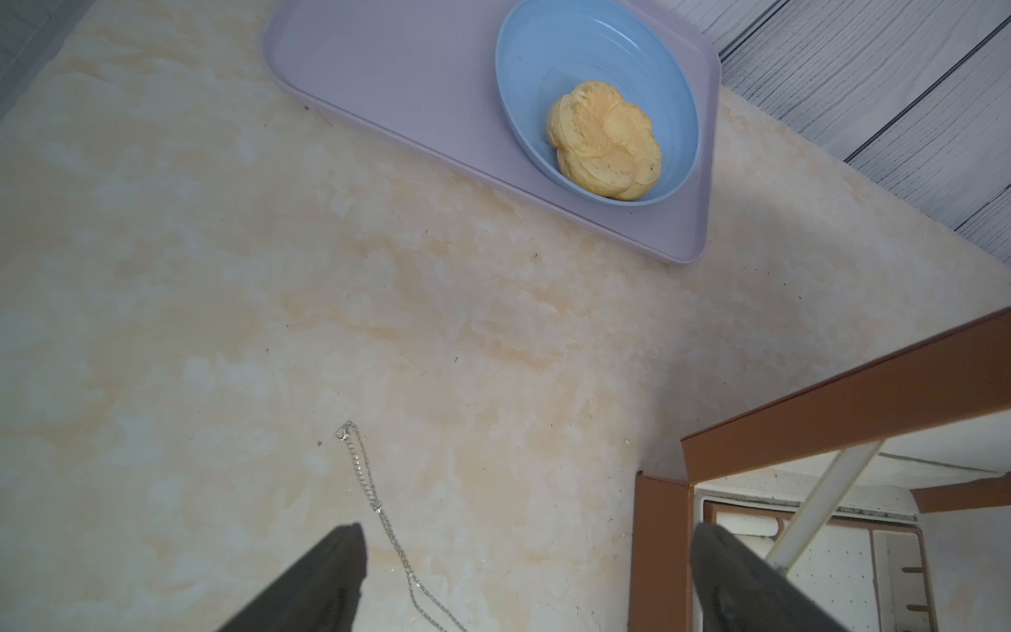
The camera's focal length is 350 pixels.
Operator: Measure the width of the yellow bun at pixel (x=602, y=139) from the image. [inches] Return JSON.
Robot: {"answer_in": 3.9}
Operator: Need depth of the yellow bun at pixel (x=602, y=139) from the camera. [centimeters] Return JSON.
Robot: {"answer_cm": 27.6}
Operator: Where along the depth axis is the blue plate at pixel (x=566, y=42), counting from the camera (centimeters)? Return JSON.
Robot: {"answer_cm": 32.2}
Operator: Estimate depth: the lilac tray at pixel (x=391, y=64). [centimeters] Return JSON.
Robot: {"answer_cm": 27.1}
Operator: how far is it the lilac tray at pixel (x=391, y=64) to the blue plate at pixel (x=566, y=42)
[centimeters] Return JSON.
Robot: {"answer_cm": 16.0}
